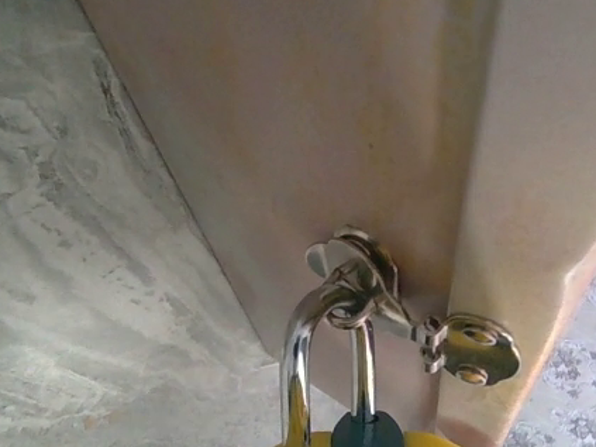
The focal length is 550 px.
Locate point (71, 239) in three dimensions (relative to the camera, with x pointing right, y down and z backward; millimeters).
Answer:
(-44, 3, -112)

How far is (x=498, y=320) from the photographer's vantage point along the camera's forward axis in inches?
2.69

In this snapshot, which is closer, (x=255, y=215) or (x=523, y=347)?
(x=523, y=347)

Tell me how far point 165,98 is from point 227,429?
146mm

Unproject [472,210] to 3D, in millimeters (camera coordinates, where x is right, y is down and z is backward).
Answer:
(19, -1, -59)

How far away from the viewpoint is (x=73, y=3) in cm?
9.4

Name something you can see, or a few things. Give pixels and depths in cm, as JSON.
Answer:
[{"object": "pink tin", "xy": [323, 89], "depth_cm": 6.5}]

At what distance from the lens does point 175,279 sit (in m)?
0.143

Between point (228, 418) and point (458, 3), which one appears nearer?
point (458, 3)

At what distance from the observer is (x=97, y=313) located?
127 millimetres

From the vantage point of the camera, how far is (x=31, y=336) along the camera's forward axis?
0.377ft

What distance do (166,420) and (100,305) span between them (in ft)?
0.196

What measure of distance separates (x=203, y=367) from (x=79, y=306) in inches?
2.33

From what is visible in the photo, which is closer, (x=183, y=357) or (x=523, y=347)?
(x=523, y=347)

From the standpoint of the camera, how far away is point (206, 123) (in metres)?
0.092

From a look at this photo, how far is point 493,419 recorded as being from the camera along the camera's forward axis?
90 millimetres

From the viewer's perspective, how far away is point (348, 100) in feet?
0.208

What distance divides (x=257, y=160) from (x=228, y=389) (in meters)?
0.124
